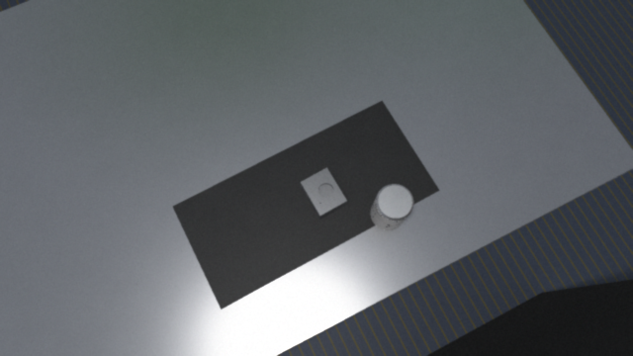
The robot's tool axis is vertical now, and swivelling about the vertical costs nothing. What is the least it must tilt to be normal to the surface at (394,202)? about 0 degrees
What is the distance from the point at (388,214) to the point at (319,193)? about 0.169 m
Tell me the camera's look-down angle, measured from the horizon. about 73 degrees
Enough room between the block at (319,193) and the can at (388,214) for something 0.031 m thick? yes
